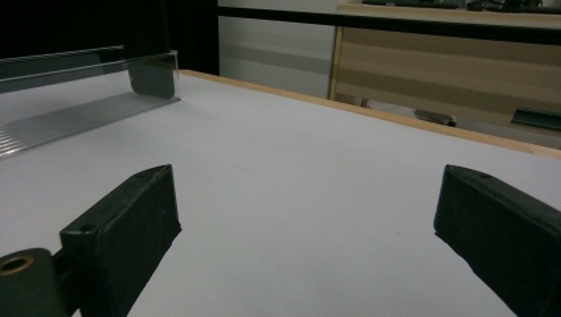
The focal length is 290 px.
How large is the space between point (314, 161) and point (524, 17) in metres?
1.17

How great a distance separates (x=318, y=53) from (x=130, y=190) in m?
1.51

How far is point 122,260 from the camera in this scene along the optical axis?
0.06 m

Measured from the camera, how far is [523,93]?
3.662 feet

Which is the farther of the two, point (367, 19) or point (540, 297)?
point (367, 19)

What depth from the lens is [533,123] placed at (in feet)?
3.74

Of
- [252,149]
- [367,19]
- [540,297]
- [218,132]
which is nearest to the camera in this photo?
[540,297]

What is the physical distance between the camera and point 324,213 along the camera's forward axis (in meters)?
0.23

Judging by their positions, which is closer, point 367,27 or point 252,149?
point 252,149

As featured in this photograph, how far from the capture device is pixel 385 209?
23.7cm

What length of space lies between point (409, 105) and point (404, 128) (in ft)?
3.63

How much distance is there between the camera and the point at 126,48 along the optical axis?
0.43 metres

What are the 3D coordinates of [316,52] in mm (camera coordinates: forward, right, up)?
(1470, 189, 544)

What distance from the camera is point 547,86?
1.07 metres

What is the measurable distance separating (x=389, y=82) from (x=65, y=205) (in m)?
1.40

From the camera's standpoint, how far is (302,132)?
1.192 feet

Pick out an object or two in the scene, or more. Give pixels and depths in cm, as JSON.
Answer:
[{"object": "tray", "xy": [85, 105], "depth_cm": 33.8}]

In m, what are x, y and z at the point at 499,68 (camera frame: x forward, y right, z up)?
(1.124, 0.865, 0.356)
